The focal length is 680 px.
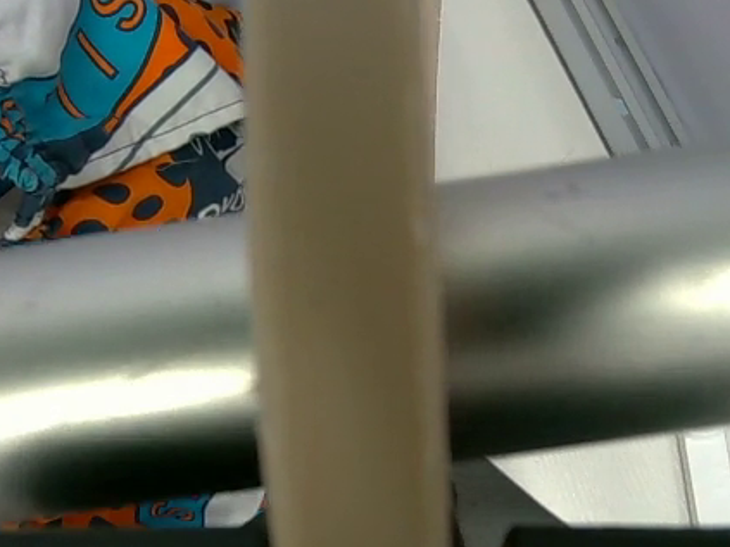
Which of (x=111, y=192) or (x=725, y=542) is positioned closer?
(x=725, y=542)

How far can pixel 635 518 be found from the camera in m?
0.478

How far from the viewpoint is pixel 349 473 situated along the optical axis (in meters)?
0.042

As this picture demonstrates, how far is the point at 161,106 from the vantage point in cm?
26.6

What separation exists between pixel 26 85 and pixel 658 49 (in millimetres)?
505

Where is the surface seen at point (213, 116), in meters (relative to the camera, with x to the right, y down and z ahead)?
(-0.060, -0.062, 0.280)

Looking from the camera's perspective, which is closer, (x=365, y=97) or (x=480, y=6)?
(x=365, y=97)

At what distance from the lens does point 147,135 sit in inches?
10.35

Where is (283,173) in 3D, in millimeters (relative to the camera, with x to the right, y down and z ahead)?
(-5, -6, 42)

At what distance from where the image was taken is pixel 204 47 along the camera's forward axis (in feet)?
0.929

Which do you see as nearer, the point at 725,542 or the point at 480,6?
the point at 725,542

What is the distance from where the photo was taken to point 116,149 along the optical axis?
0.829 feet

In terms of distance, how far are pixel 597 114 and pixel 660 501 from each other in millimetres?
312

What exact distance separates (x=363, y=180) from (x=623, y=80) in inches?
23.28

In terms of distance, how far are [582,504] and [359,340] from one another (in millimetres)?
500

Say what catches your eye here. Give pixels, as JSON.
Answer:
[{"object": "bare hanger", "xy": [351, 245]}, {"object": "rail", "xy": [685, 297]}]

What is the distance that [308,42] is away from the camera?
0.140 ft

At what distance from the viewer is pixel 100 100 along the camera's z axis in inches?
9.76
